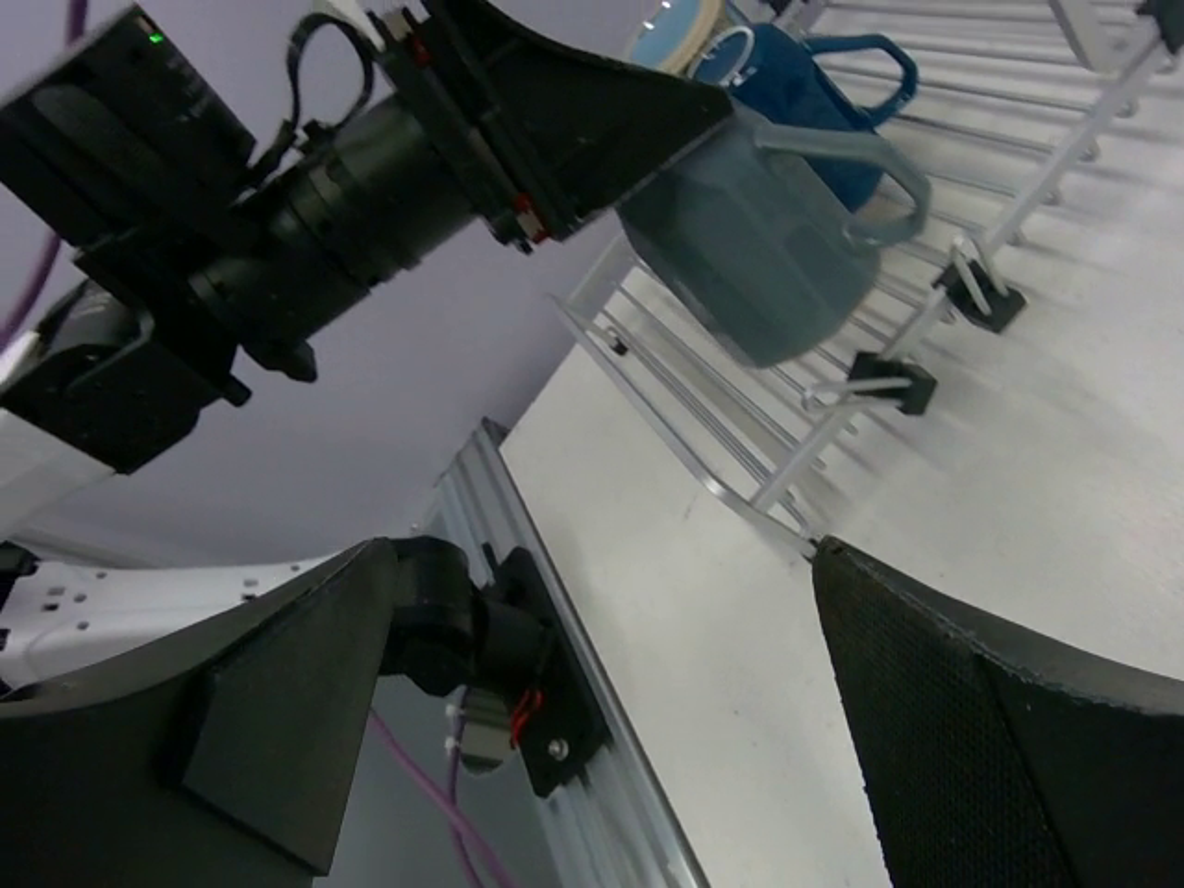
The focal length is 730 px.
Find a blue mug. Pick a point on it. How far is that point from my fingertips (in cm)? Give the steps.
Where the fingertips would meet: at (599, 543), depth ~ 14.9 cm
Blue mug: at (770, 73), depth ~ 37.3 cm
Ahead = object depth - fingertip depth = 37.3 - 14.9 = 22.4 cm
Right of the fingertips ~ 8.6 cm
Down from the fingertips ~ -21.5 cm
Total distance = sqrt(ahead**2 + right**2 + down**2) = sqrt(22.4**2 + 8.6**2 + (-21.5)**2) = 32.2 cm
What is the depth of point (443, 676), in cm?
46.5
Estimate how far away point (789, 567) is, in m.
0.422
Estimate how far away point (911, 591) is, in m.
0.112
